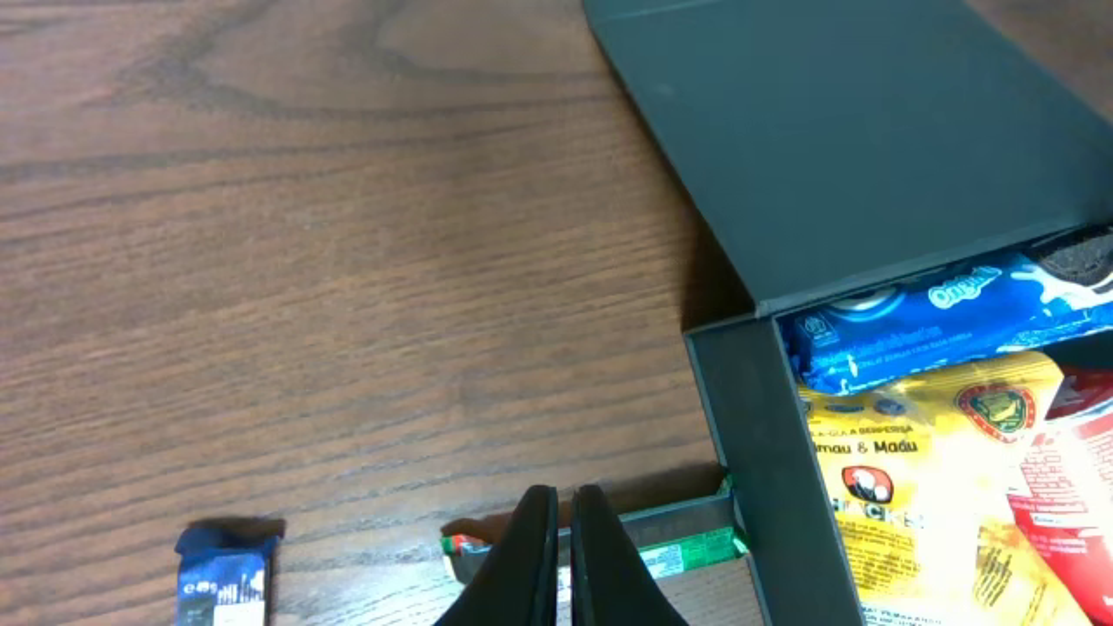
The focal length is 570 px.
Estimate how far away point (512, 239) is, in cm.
27.4
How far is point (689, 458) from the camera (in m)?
0.28
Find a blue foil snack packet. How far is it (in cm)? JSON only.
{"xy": [1014, 301], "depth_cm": 21.4}
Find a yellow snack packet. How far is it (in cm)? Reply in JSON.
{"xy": [922, 440], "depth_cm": 20.6}
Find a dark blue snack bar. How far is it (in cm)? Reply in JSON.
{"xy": [226, 557], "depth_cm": 22.7}
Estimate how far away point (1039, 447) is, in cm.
23.6
